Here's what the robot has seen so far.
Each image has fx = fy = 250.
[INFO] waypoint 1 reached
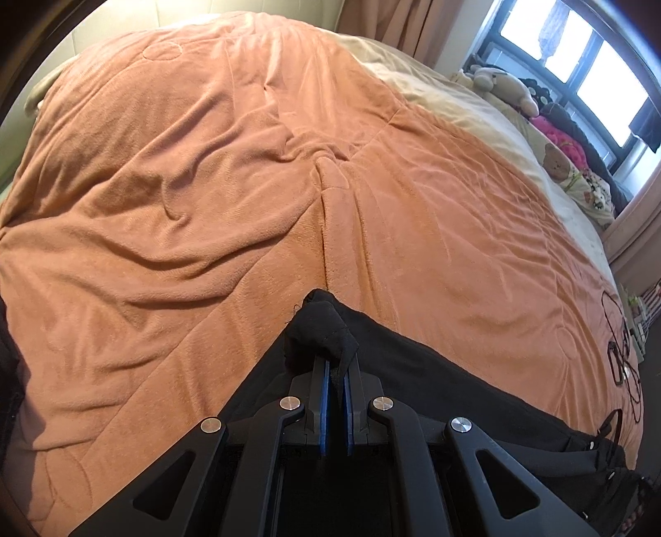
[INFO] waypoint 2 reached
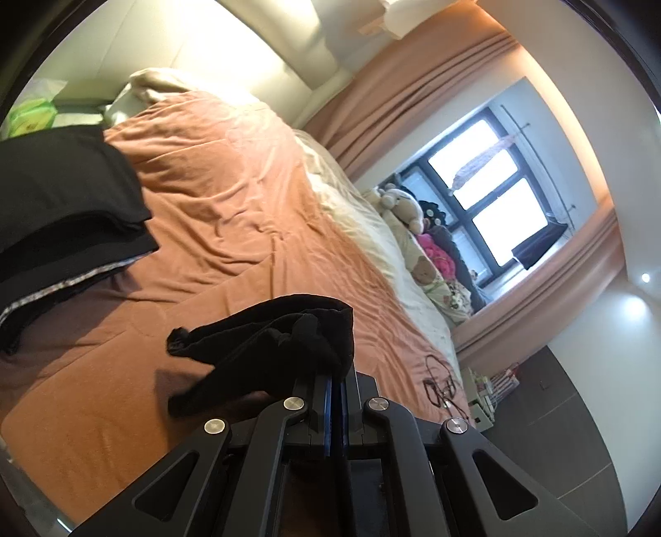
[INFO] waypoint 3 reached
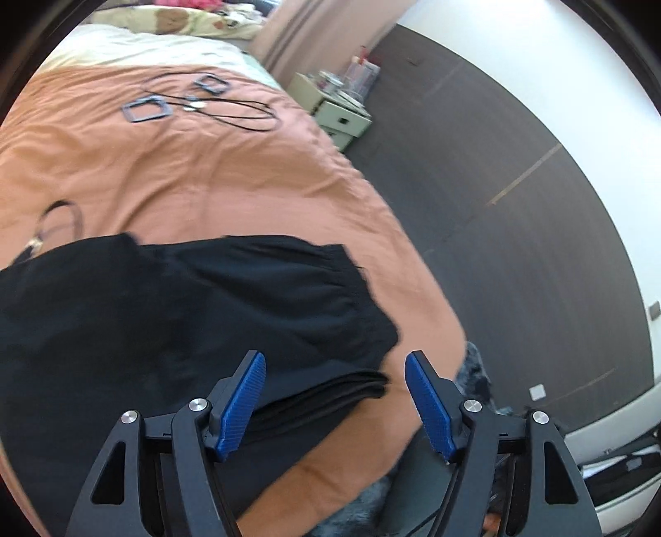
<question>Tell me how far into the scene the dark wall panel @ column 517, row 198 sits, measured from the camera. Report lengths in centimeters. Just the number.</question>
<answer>89.9</answer>
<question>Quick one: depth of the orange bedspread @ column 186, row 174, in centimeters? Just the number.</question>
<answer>30.6</answer>
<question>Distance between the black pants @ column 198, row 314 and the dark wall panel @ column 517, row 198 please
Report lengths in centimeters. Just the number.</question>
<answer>128.2</answer>
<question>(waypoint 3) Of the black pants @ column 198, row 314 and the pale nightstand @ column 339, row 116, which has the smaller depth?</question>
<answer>black pants</answer>
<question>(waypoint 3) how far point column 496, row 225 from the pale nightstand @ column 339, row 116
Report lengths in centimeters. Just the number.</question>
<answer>102.2</answer>
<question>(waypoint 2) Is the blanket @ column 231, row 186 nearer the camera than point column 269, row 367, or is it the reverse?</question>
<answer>point column 269, row 367</answer>
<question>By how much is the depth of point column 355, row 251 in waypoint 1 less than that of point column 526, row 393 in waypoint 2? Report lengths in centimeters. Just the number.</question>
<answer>123.3</answer>
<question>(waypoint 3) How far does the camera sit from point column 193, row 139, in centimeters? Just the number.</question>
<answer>32.4</answer>
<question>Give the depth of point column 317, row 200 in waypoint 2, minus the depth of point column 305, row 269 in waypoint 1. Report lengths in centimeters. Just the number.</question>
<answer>69.6</answer>
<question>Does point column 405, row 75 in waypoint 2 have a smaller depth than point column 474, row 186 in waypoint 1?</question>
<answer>No.</answer>
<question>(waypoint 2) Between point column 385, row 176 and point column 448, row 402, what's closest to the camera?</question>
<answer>point column 448, row 402</answer>
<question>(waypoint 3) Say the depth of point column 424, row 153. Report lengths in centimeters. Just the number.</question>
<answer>118.1</answer>
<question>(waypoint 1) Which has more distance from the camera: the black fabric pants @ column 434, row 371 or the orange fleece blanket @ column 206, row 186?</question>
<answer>orange fleece blanket</answer>
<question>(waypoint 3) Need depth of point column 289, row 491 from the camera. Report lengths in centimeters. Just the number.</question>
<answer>18.3</answer>
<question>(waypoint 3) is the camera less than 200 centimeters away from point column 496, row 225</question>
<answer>Yes.</answer>
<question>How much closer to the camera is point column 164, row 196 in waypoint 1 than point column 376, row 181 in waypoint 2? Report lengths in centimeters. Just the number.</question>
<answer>137.6</answer>
